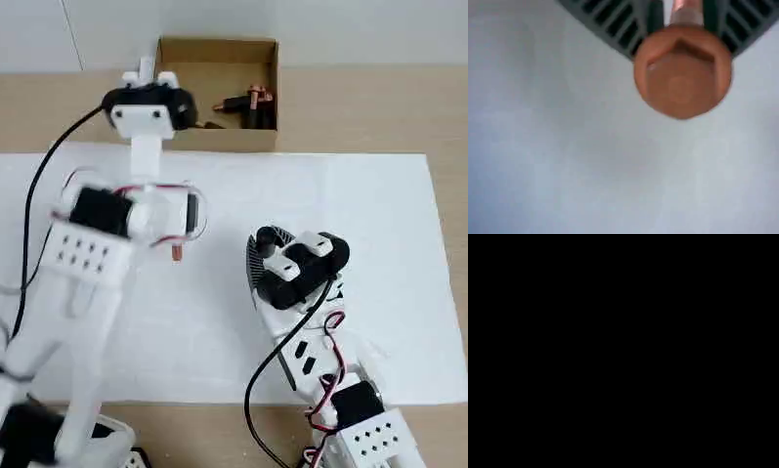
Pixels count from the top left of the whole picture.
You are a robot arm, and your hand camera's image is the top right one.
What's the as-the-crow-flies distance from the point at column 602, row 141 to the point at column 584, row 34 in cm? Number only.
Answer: 11
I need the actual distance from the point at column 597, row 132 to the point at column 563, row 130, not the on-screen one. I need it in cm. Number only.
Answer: 3
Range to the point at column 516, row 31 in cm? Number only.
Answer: 21
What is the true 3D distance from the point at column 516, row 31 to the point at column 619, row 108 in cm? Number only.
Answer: 12
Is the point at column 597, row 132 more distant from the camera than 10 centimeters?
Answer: yes
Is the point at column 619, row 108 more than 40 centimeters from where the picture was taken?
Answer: no
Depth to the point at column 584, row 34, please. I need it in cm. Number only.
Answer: 21
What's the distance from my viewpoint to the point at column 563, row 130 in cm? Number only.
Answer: 23
